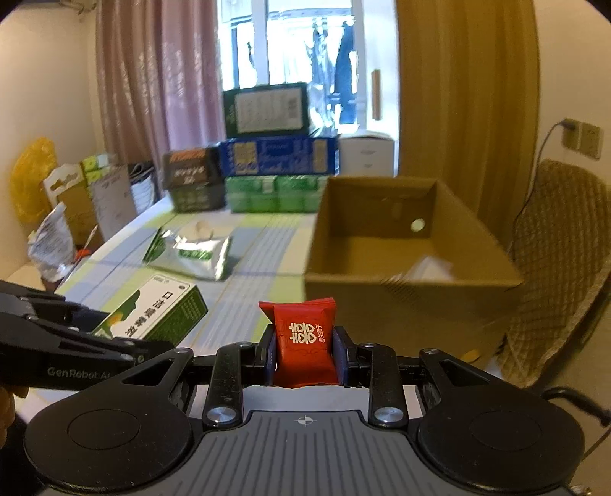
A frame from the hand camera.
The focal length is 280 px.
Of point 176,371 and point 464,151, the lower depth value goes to point 176,371.
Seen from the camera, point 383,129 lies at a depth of 97 cm.
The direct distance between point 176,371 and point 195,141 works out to 186 cm.
